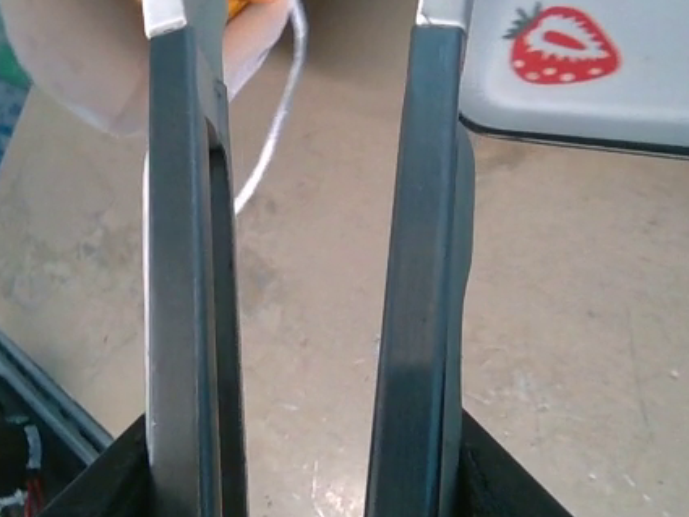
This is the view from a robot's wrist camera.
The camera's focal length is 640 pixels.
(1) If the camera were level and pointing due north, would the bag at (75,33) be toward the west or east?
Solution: west
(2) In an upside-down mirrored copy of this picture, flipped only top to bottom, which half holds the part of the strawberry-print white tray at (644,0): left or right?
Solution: right
